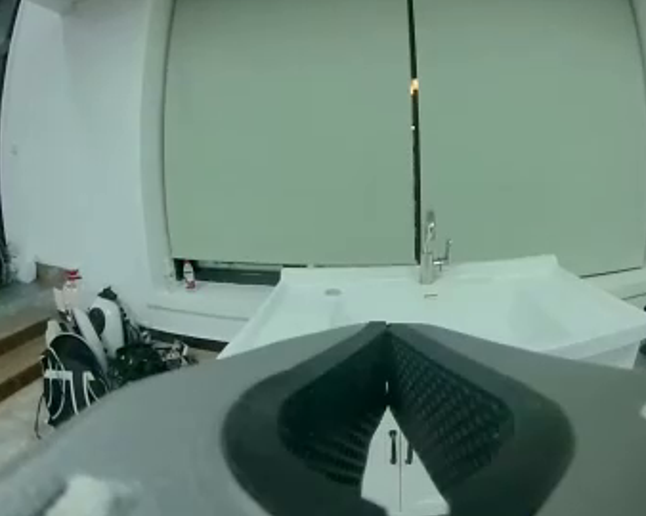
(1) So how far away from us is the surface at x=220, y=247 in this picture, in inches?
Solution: 73.5 in
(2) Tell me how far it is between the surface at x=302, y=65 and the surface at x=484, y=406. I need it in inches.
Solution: 70.3 in
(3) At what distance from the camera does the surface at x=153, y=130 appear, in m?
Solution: 1.694 m
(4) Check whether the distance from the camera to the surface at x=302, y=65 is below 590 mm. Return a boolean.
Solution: false
